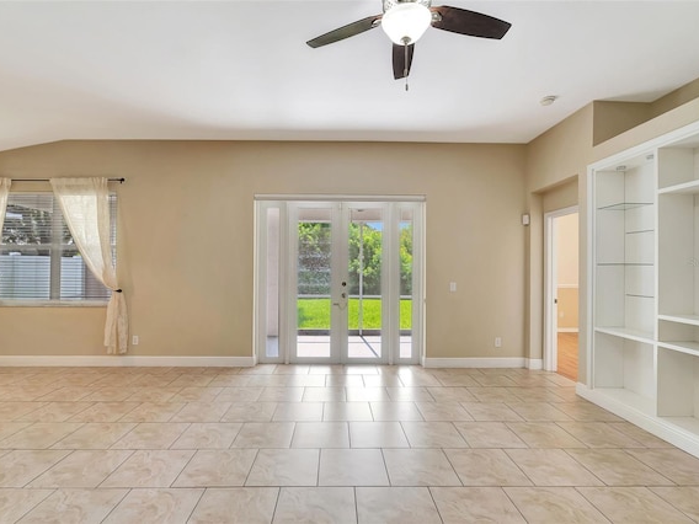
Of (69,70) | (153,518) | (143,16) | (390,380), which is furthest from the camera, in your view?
(390,380)

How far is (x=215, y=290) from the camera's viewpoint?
496cm

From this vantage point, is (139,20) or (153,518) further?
(139,20)

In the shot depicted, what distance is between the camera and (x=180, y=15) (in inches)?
96.0

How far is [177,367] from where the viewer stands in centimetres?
486

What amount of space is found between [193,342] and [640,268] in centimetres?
528

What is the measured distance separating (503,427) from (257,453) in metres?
2.11

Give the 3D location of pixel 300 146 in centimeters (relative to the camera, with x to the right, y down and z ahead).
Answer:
(-68, -161, 501)

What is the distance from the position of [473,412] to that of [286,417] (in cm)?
179

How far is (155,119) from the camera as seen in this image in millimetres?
4183

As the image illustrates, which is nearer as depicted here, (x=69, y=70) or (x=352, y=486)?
(x=352, y=486)

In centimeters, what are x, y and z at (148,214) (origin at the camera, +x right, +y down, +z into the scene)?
(-280, -66, 492)

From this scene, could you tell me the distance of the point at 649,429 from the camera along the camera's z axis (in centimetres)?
315

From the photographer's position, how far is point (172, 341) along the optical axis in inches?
194

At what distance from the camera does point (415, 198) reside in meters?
5.08

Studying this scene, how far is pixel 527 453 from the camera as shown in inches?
109

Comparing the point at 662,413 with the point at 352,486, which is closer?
the point at 352,486

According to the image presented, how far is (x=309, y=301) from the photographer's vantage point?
17.0 ft

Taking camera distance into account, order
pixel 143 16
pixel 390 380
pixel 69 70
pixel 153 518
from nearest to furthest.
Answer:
pixel 153 518 → pixel 143 16 → pixel 69 70 → pixel 390 380

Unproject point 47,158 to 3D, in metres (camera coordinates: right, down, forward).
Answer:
(-4.18, -1.43, 4.85)

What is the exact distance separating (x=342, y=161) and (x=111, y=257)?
3.44 metres

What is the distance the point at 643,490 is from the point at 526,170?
3.97 metres

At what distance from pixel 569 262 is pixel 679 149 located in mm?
5488
